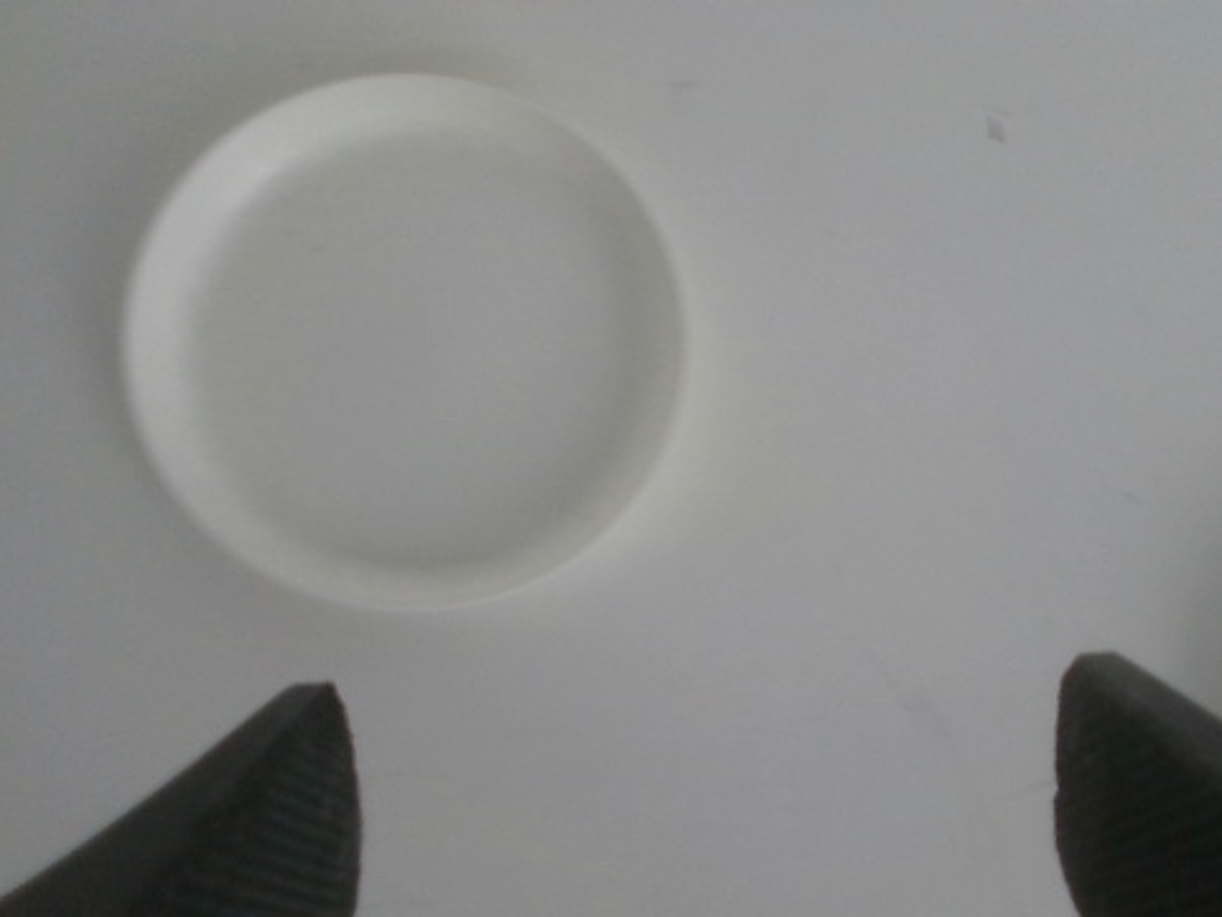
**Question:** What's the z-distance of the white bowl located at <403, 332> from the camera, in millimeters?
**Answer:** 391 millimeters.

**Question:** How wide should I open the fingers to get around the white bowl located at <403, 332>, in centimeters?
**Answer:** The white bowl located at <403, 332>: about 19.0 centimeters.

